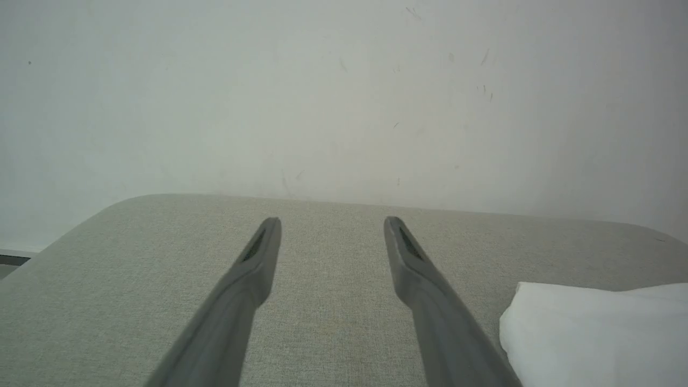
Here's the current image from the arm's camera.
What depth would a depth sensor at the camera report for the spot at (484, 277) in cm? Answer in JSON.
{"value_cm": 29.5}

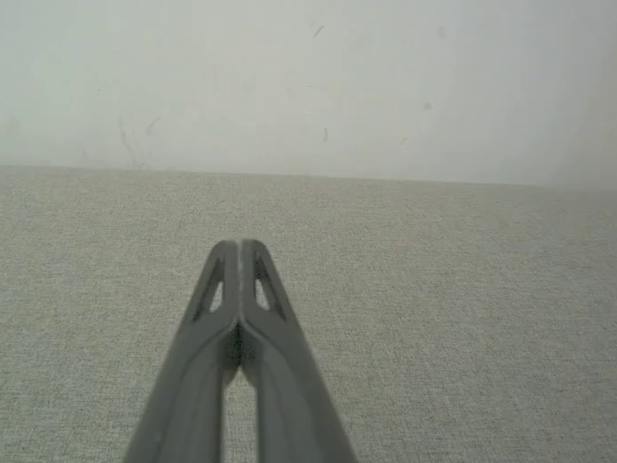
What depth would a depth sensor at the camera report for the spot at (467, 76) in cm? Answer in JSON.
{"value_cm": 56.6}

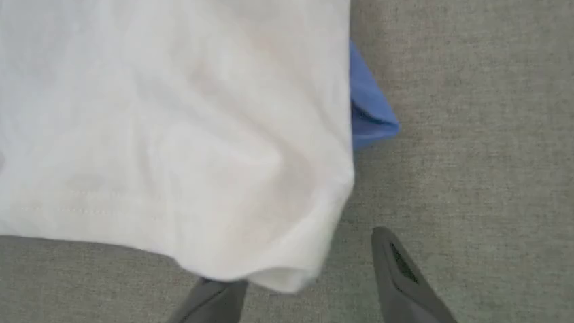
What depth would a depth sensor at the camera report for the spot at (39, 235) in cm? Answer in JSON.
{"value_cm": 17.1}

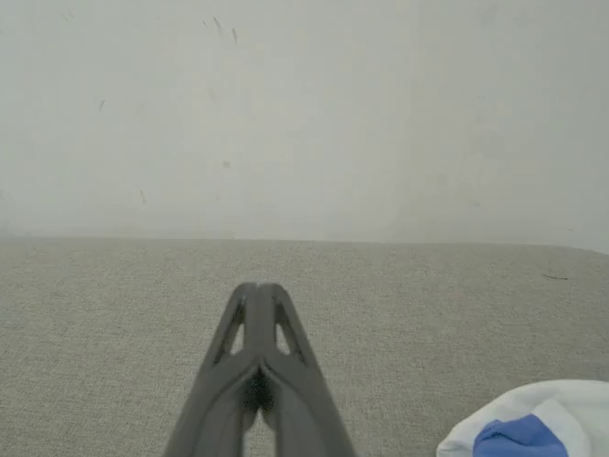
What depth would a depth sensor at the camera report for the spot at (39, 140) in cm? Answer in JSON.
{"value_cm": 57.8}

